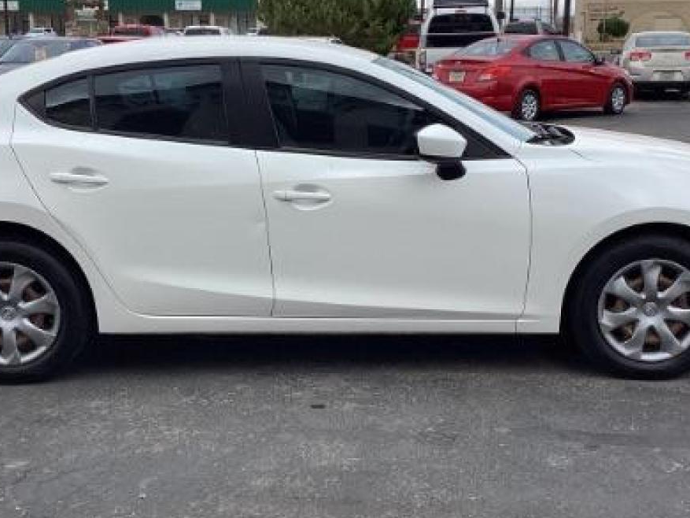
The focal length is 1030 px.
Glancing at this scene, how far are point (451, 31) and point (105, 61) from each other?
766 inches

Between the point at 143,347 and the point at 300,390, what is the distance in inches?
44.9

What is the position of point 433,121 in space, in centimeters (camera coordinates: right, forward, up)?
(42, 482, 64)

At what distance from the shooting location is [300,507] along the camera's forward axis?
145 inches

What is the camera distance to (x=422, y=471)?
397 centimetres

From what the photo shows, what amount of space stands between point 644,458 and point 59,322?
106 inches

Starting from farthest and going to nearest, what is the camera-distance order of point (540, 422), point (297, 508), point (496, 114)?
point (496, 114) → point (540, 422) → point (297, 508)

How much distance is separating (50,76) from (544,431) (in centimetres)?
281

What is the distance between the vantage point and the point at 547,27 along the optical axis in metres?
36.7

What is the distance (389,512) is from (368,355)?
1.75m

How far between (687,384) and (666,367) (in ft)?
0.43

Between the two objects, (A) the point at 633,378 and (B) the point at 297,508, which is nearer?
(B) the point at 297,508

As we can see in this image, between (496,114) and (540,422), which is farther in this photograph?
(496,114)

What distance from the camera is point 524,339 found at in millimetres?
5595

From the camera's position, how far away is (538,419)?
4473 mm

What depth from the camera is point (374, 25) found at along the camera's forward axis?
3381cm

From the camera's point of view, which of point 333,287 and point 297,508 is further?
point 333,287

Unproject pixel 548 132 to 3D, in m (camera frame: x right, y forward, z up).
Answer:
(1.06, 5.35, 0.66)

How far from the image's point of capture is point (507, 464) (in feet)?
13.2

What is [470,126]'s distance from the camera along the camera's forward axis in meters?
4.80

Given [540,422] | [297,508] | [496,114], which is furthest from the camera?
[496,114]

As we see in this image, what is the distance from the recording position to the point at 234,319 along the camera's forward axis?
4862 mm

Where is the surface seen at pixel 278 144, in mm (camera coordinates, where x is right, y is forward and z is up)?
(-306, 4774, 531)
